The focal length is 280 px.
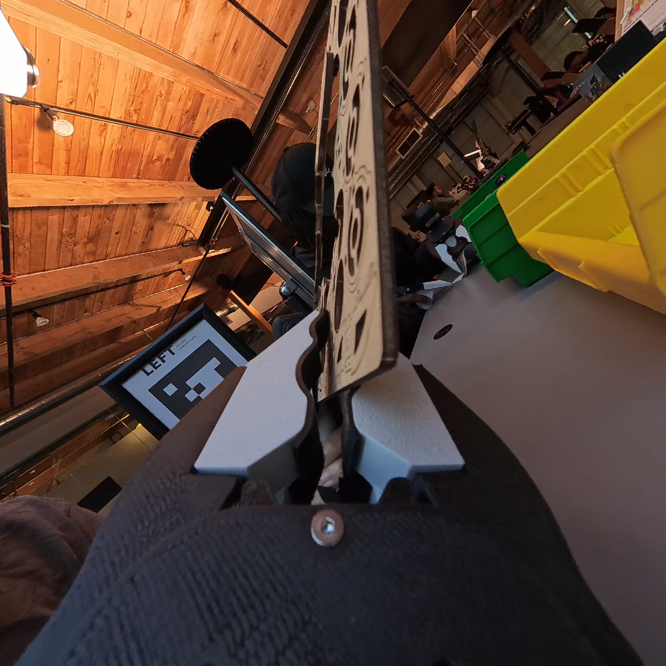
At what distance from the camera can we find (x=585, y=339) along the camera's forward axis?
0.612ft

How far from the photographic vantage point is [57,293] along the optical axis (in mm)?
3096

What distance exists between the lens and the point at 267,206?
5.039ft

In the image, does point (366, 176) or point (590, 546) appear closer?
point (366, 176)

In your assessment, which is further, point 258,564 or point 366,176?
point 366,176

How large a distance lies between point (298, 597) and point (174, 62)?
3.518 metres

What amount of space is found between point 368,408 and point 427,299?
598 millimetres

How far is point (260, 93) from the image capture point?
11.419ft

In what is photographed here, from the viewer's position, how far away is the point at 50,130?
2.192 m

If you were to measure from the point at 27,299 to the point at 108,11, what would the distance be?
2.635 metres

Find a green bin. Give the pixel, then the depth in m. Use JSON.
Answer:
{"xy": [504, 245], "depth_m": 0.319}

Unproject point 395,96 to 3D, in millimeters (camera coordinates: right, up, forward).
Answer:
(452, 1700, 2006)

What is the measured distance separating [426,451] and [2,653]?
1.199ft

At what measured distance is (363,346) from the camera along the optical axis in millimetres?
67

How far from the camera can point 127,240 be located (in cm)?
369.0

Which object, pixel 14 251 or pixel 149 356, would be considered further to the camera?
pixel 14 251

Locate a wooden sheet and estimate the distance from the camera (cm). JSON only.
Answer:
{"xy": [357, 180], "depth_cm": 7.9}

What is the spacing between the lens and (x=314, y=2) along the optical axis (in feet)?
8.577

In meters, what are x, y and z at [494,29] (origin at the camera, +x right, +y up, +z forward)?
(2.836, 5.327, 4.907)
